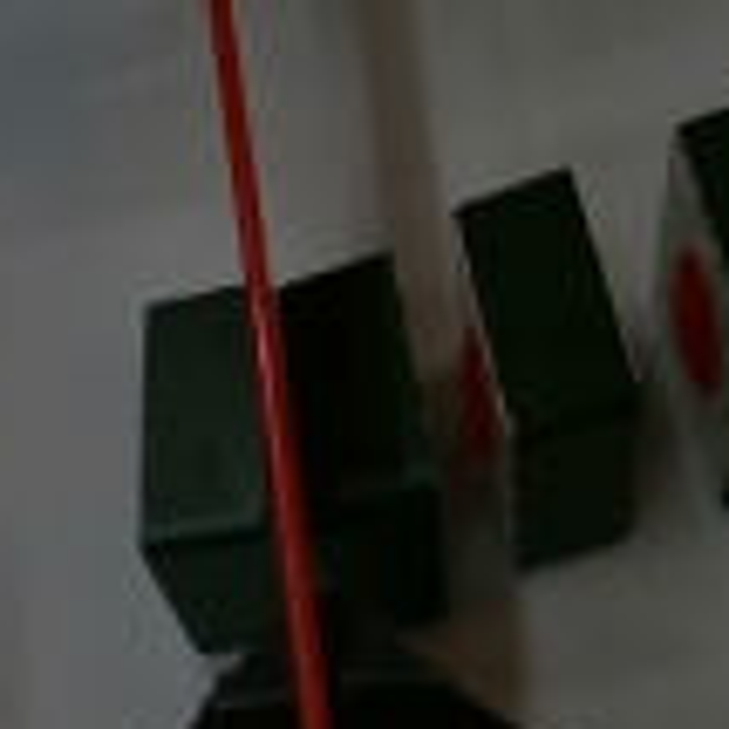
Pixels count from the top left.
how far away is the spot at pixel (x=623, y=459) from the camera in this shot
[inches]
6.7 inches
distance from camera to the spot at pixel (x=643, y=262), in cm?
21.7 centimeters
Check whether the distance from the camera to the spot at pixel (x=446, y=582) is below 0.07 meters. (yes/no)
No
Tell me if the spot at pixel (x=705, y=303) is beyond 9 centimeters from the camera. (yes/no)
Yes
